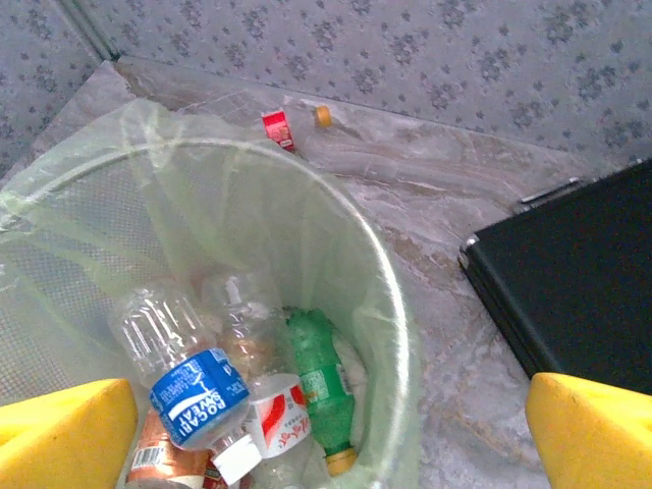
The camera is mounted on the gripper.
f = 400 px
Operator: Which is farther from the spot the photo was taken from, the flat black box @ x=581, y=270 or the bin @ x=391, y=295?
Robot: The flat black box
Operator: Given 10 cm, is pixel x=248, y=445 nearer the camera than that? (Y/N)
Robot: N
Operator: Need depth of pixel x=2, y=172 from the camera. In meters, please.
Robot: Approximately 0.690 m
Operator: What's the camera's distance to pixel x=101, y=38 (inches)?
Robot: Approximately 29.7 in
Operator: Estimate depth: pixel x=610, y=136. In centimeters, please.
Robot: Approximately 50.7 cm
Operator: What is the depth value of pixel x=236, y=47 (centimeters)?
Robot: Approximately 64.5 cm
